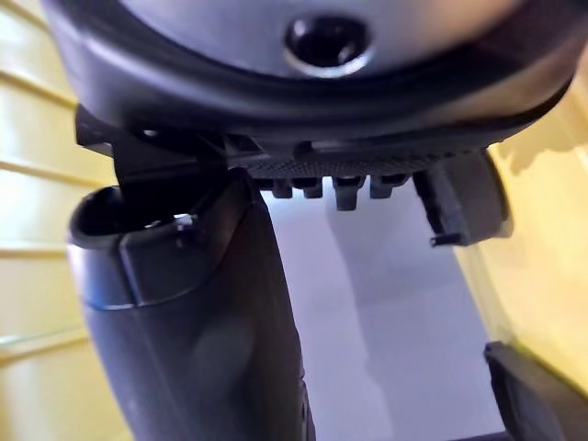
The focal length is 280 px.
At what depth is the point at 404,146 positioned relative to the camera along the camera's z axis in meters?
0.065

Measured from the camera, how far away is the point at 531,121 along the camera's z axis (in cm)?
6.1

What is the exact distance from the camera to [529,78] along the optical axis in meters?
0.049

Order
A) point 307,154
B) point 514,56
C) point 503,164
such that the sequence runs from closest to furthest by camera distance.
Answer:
point 514,56 → point 307,154 → point 503,164

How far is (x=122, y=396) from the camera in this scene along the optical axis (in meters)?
0.060

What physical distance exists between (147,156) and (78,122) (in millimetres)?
17

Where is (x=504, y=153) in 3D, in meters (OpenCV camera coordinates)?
(0.169, -0.058, 0.229)

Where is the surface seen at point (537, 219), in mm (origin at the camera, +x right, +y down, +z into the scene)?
(184, -4, 214)

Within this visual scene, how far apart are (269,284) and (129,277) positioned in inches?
1.34

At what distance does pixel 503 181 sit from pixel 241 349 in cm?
27.6

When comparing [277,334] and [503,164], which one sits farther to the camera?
[503,164]

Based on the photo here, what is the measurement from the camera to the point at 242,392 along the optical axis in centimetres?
6.3

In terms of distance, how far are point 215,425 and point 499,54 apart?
9.1cm

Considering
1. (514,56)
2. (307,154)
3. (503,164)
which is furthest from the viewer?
(503,164)

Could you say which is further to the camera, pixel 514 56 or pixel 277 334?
pixel 277 334

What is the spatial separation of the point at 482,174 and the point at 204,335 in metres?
0.263

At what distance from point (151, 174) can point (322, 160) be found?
1.67 inches

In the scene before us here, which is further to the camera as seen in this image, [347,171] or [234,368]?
[347,171]

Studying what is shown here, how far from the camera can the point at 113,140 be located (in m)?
0.064

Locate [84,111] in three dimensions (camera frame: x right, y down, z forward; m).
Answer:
(-0.047, -0.025, 0.061)

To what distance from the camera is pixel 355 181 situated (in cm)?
11.0

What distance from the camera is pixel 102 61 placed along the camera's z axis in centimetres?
4.8

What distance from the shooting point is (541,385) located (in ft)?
0.809
